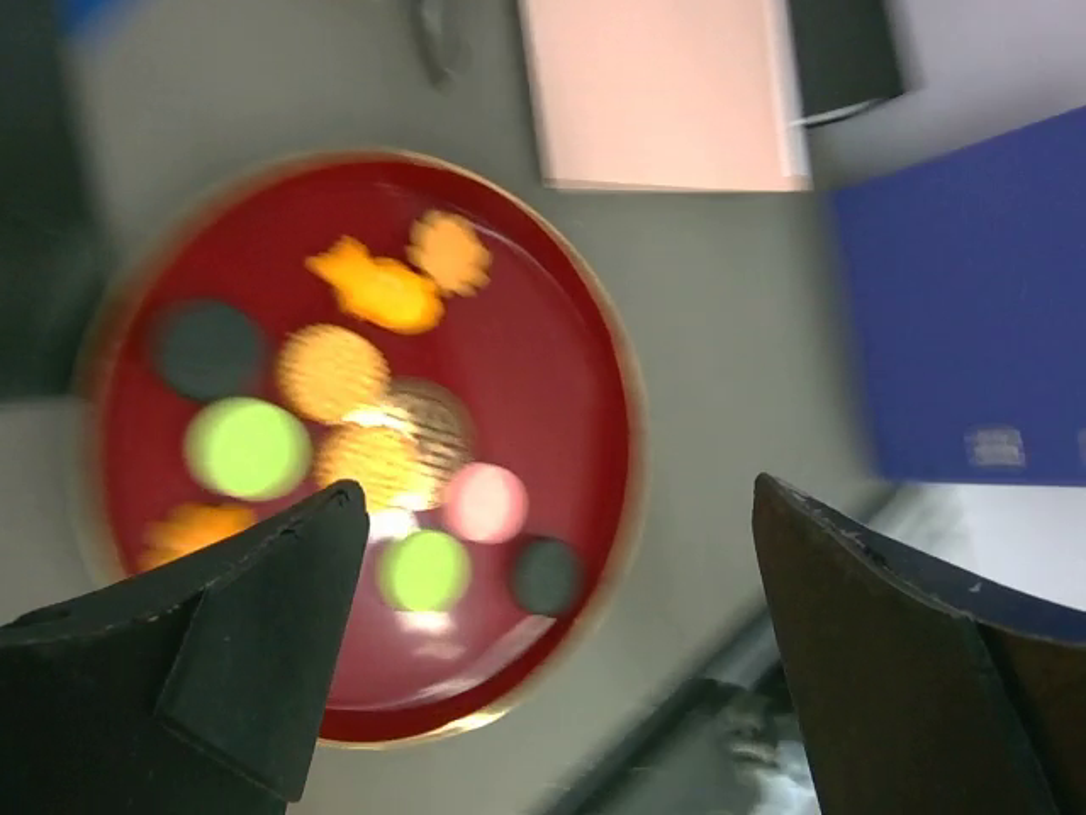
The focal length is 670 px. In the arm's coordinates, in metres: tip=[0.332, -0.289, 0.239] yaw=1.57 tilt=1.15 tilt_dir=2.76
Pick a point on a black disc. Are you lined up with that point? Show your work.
Black disc: pixel (209, 347)
Where the gripper would land if lowered straight down: (271, 497)
Gap right in the image ≈ -0.035 m
Gap up in the image ≈ 0.066 m
Image right, in the arm's axes = (cos(yaw), sin(yaw)) = (cos(1.57), sin(1.57)) = (0.001, 1.000)
Image up, in the arm's axes = (-sin(yaw), cos(yaw)) = (-1.000, 0.001)
Move = gap right · image right + gap up · image up = -0.035 · (0.001, 1.000) + 0.066 · (-1.000, 0.001) = (-0.066, -0.035) m
Target = tip + move = (0.332, -0.289) + (-0.066, -0.035) = (0.266, -0.324) m
Distance to move = √((-0.066)² + (-0.035)²) = 0.075 m
Lined up (within 0.02 m)? 0.075 ≥ 0.02, so no
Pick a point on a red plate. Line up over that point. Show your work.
Red plate: pixel (530, 352)
Where the gripper would land if lowered straight down: (271, 497)
Gap right in the image ≈ 0.149 m
Gap up in the image ≈ 0.090 m
Image right, in the arm's axes = (cos(yaw), sin(yaw)) = (cos(1.57), sin(1.57)) = (0.001, 1.000)
Image up, in the arm's axes = (-sin(yaw), cos(yaw)) = (-1.000, 0.001)
Move = gap right · image right + gap up · image up = 0.149 · (0.001, 1.000) + 0.090 · (-1.000, 0.001) = (-0.090, 0.149) m
Target = tip + move = (0.332, -0.289) + (-0.090, 0.149) = (0.242, -0.140) m
Distance to move = √((-0.090)² + 0.149²) = 0.174 m
Lined up before moving (within 0.02 m)? 0.174 ≥ 0.02, so no
